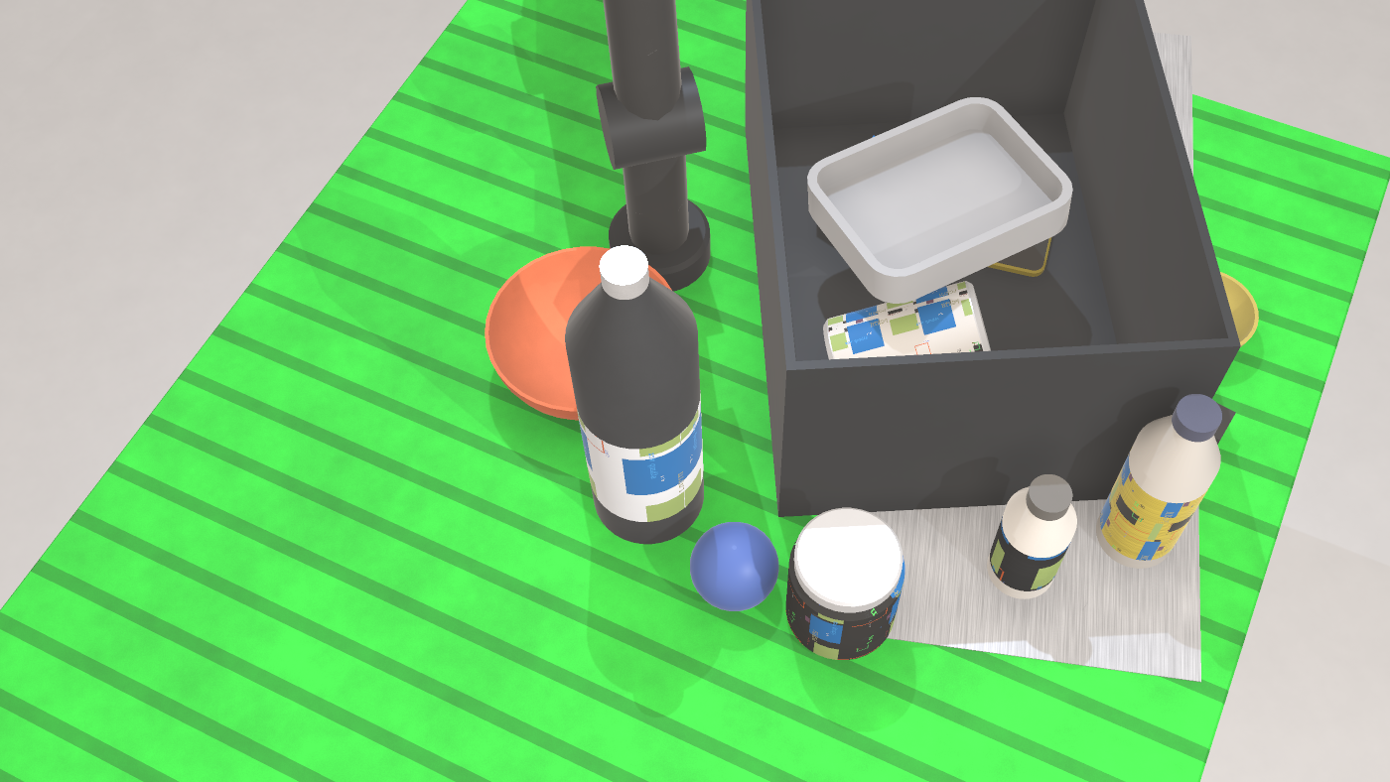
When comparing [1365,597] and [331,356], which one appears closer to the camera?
[331,356]

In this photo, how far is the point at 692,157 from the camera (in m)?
1.357

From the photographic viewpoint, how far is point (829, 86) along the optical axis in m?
1.322

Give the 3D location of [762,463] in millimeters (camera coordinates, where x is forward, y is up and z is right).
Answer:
(1193, -59, 54)

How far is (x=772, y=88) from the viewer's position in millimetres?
1321

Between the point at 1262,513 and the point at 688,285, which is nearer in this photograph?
the point at 1262,513

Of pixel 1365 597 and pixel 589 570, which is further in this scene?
pixel 1365 597

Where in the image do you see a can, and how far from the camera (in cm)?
(910,326), 115.6 cm

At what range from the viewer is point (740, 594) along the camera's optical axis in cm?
108.4

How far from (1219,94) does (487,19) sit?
130.4 cm

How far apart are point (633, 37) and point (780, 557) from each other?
1.335 feet

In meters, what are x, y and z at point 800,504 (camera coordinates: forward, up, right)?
(1.151, -0.088, 0.082)

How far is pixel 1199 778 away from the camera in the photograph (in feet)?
3.468

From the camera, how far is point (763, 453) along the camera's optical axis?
3.932ft

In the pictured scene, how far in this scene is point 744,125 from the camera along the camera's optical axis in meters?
1.375

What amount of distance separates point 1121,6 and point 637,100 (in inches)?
15.65

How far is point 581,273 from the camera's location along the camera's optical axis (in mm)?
1248

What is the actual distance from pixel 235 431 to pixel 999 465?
24.19 inches
